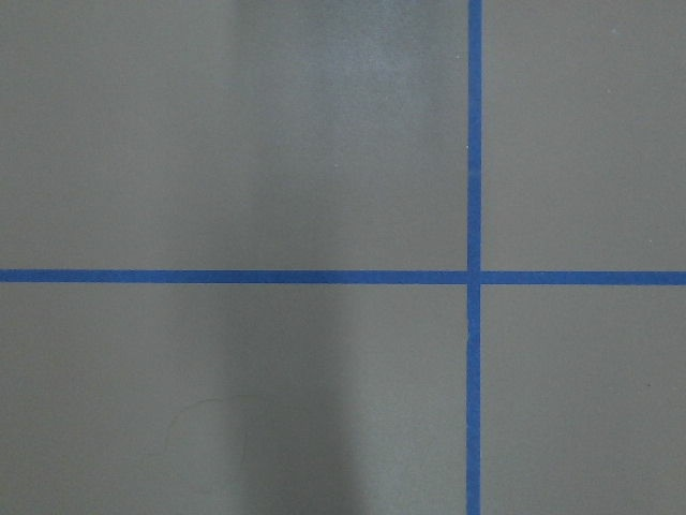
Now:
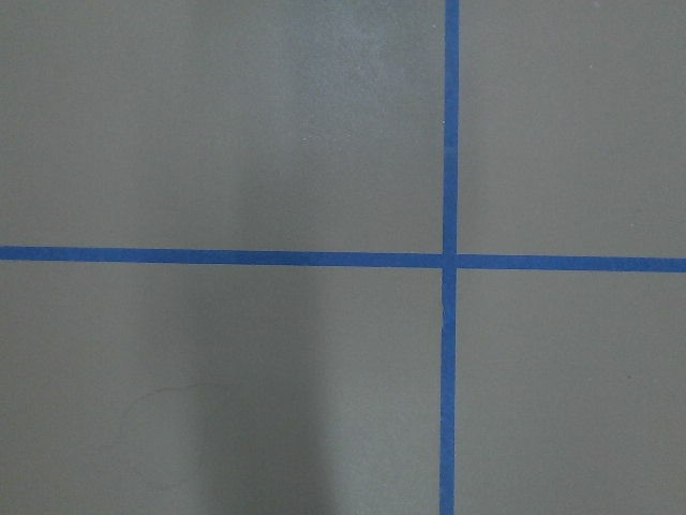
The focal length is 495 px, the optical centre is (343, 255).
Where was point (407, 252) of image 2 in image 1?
[434, 270]
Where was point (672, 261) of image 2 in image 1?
out of view
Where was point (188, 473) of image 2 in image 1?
[231, 477]
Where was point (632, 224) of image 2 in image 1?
[649, 242]
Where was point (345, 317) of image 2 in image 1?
[376, 331]
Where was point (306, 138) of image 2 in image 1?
[337, 164]
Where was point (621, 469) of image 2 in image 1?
[640, 475]
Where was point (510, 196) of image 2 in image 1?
[531, 216]
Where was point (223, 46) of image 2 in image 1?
[260, 80]
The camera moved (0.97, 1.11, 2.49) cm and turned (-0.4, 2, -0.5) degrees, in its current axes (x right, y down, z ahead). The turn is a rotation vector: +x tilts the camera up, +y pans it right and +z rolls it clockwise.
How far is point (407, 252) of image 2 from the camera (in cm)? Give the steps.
In image 1: (434, 270)
Lens distortion: small
With the camera's turn undone = (434, 270) rotated by (0.4, -2, 0.5) degrees = (416, 267)
Parallax in y = 267 - 252 = 15 px
Pixels from centre = 267 - 255 = 12 px
Depth = (focal length * move down - pixels from centre * move ahead) / parallax = (495 * 1.11 - 12 * 2.49) / 15 = (549.45 - 29.88) / 15 = 519.57 / 15 = 34.6 cm
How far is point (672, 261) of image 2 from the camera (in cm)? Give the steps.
In image 1: out of view, so can't triangulate
Estimated depth ~ 35.1 cm
